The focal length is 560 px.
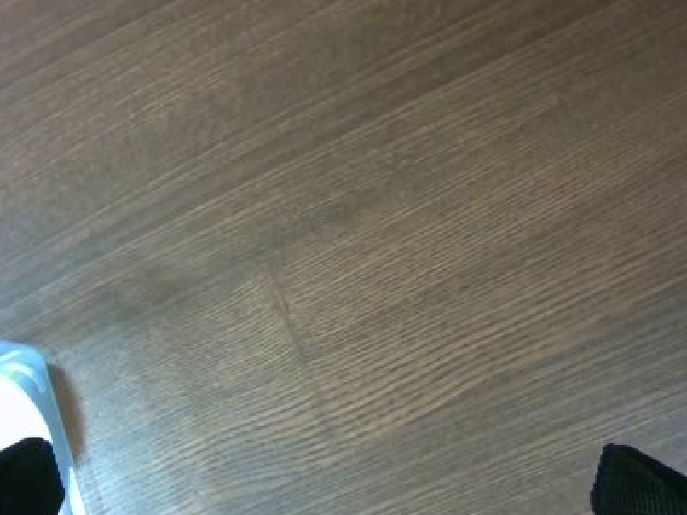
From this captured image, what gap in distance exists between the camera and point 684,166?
0.258m

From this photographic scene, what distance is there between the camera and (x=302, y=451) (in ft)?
0.861

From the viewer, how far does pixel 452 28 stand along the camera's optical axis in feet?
0.951

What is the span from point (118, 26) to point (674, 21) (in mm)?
300

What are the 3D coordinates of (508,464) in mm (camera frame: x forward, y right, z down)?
(246, 73, 92)

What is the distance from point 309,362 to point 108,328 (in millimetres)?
112

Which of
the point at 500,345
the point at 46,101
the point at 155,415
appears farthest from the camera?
the point at 46,101

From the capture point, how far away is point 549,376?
0.251m

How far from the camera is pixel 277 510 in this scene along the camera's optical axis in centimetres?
25.9

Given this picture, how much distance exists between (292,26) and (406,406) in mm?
211

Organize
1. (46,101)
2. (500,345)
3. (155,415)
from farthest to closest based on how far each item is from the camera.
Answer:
(46,101) > (155,415) > (500,345)

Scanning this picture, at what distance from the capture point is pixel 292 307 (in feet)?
0.907

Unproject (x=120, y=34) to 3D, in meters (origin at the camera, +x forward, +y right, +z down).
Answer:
(0.325, -0.133, -0.132)

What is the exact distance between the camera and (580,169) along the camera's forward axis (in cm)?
26.5

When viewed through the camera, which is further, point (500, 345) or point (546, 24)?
point (546, 24)

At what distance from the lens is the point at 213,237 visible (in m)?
0.291

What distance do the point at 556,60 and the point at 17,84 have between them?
1.015ft

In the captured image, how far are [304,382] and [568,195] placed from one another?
15.4 cm

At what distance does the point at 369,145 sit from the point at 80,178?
0.543 feet

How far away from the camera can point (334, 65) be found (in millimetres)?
297

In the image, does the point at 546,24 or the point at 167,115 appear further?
the point at 167,115

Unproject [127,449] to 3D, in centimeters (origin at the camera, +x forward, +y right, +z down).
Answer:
(27.7, -11.1, 9.8)
